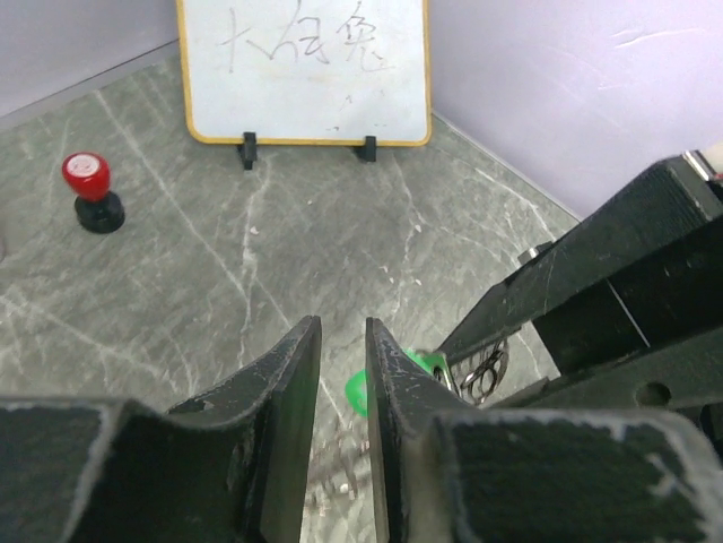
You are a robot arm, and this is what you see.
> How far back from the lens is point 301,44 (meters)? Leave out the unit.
0.505
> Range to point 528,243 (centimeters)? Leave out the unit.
57.8
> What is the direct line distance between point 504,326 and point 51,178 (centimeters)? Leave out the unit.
46.6
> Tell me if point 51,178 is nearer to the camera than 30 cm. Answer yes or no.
no
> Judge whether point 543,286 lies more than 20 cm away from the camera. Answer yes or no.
no
